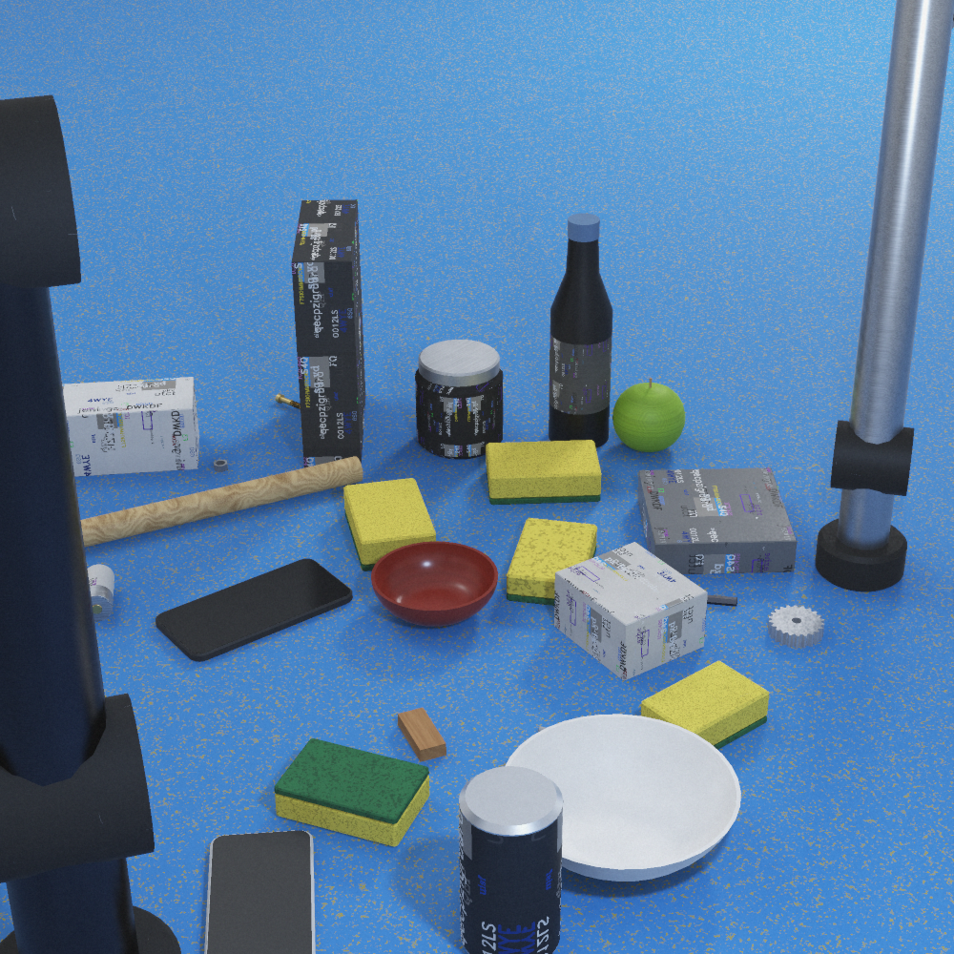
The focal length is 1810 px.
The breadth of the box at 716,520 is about 0.4 feet.
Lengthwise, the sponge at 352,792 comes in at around 0.3 feet.
